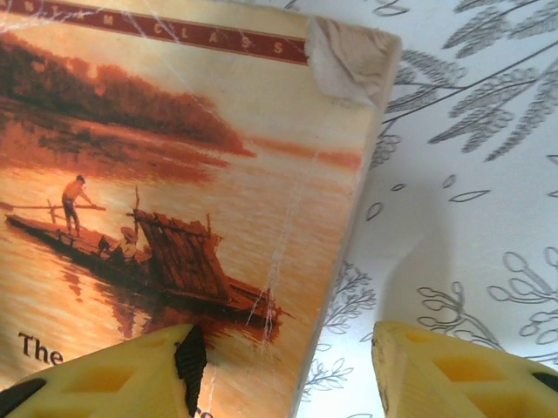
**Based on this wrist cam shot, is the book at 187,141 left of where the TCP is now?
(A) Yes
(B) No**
(A) Yes

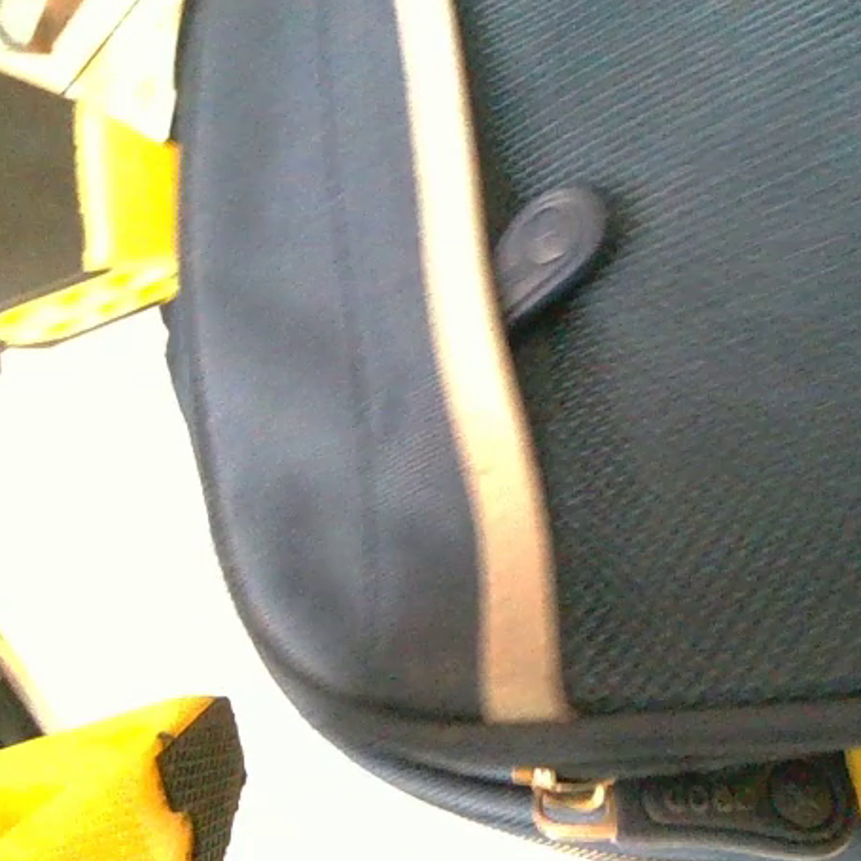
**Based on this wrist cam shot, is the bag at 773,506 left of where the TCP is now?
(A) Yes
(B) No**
(B) No

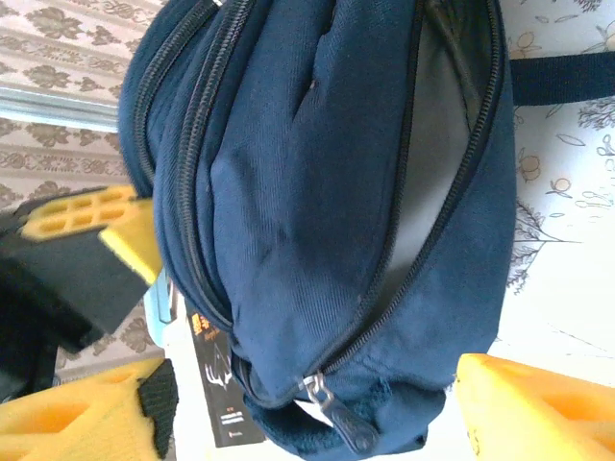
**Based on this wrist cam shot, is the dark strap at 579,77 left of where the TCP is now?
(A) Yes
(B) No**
(B) No

